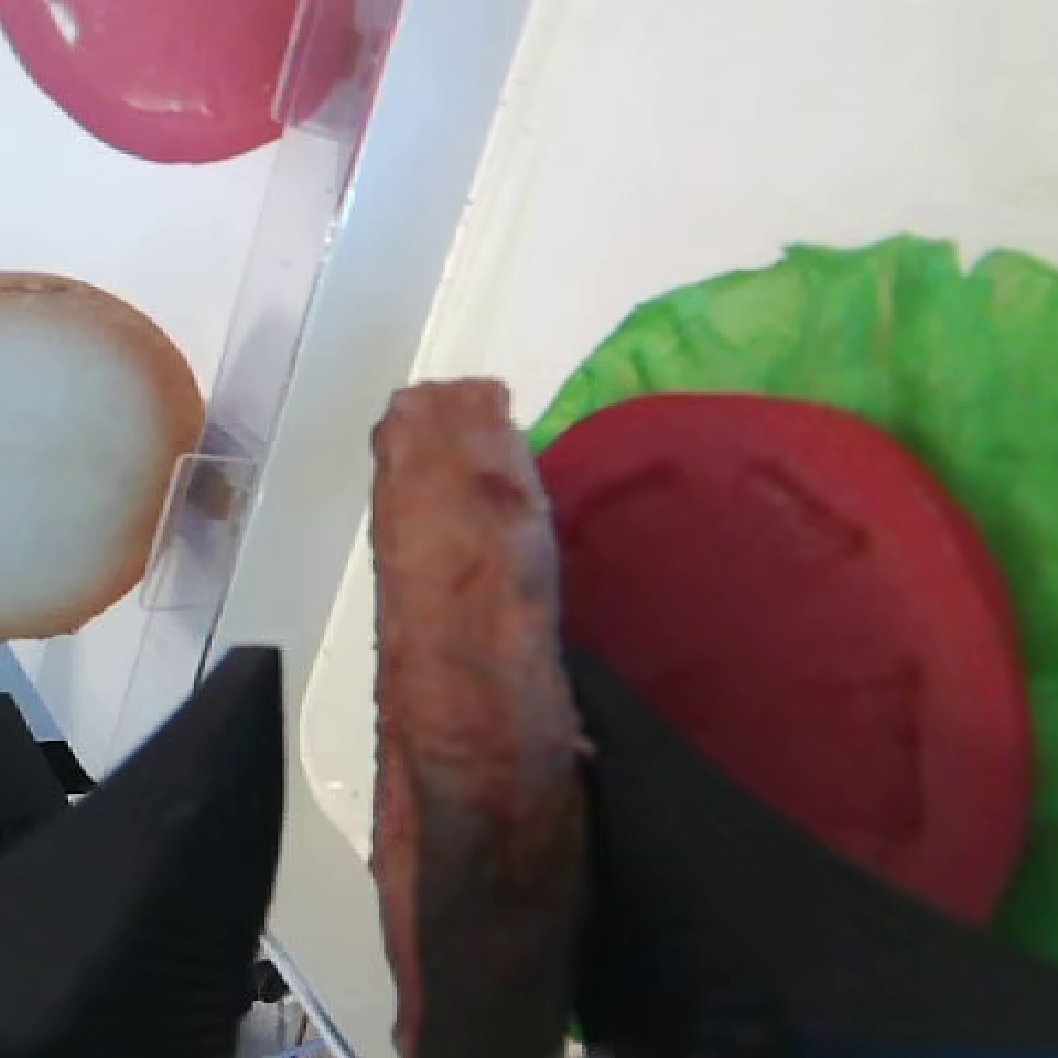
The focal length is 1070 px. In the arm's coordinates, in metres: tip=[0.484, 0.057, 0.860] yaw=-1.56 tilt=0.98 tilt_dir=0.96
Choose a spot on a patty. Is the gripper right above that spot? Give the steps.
Patty: at (470, 730)
Spot straight below the gripper: (750, 697)
Offset right in the image ≈ 0.026 m (measured in the arm's xy plane; from this camera angle, the point appears left of the landing spot)
Offset up in the image ≈ 0.002 m
Image right, in the arm's axes = (cos(yaw), sin(yaw)) = (cos(-1.56), sin(-1.56)) = (0.011, -1.000)
Image up, in the arm's axes = (-sin(yaw), cos(yaw)) = (1.000, 0.011)
Move = offset right · image right + offset up · image up = 0.026 · (0.011, -1.000) + 0.002 · (1.000, 0.011) = (0.002, -0.026) m
Goal = tip + move = (0.484, 0.057) + (0.002, -0.026) = (0.486, 0.031) m
Distance to move = √(0.002² + (-0.026)²) = 0.026 m
Lined up (within 0.02 m)? 0.026 ≥ 0.02, so no
